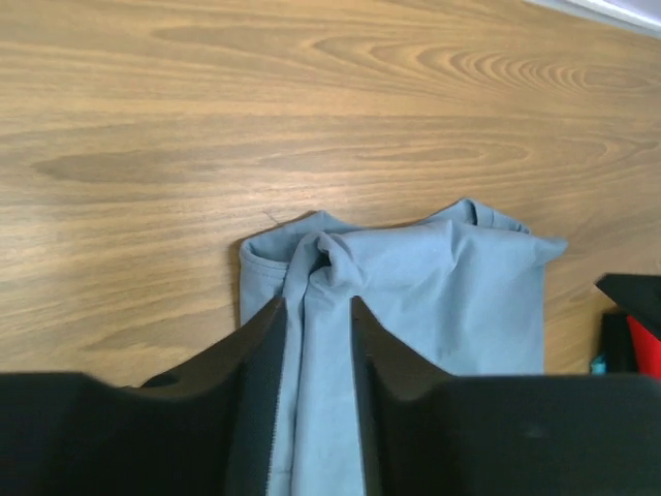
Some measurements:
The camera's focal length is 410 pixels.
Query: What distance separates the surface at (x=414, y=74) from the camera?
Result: 12.2 inches.
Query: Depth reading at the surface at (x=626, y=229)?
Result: 19.8 inches.
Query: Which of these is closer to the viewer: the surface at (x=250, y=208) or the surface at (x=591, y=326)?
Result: The surface at (x=250, y=208).
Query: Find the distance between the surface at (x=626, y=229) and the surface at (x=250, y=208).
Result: 19.3 inches.
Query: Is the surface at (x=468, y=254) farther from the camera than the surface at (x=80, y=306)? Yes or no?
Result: Yes.
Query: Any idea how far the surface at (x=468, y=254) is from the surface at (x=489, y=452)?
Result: 11.7 inches.
